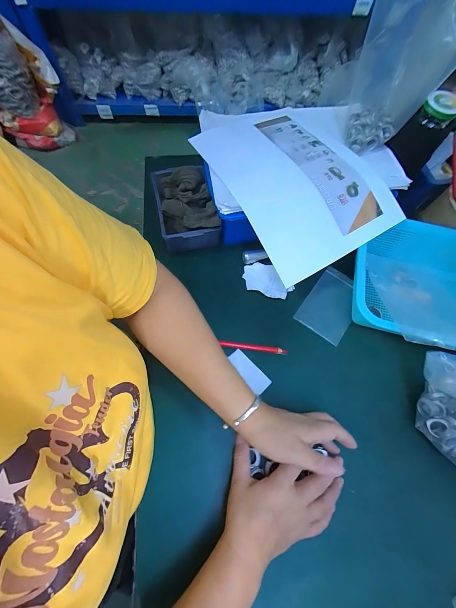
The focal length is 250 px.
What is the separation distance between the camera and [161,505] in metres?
0.302

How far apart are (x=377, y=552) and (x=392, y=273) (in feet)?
1.272

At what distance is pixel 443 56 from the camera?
32.7 cm

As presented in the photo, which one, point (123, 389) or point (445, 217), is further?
point (445, 217)

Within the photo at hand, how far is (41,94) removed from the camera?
5.250 ft

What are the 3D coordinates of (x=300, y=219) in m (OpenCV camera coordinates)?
(0.108, -0.125, 0.382)

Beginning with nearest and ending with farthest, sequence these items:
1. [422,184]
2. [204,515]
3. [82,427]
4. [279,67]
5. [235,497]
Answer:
[82,427] → [235,497] → [204,515] → [422,184] → [279,67]

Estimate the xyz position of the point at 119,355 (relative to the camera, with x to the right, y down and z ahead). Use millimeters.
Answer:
(-94, 45, 209)

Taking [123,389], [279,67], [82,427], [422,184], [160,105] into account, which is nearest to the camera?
[82,427]

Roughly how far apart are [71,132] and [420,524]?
2450mm

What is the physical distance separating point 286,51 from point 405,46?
1428mm

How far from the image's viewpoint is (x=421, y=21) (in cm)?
31.2

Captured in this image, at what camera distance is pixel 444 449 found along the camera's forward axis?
320 millimetres

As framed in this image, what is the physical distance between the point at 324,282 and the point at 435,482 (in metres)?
0.311

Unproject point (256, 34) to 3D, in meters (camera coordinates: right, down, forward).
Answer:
(0.141, -1.368, 1.337)

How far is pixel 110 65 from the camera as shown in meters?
1.754

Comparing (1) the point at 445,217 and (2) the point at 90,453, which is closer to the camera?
(2) the point at 90,453

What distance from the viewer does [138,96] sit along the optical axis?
1749mm

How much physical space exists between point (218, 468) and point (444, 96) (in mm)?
583

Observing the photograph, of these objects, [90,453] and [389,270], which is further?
[389,270]

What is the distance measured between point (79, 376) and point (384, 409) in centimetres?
39.0

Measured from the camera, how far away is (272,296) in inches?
16.15

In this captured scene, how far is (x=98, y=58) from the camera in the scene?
1.758 m
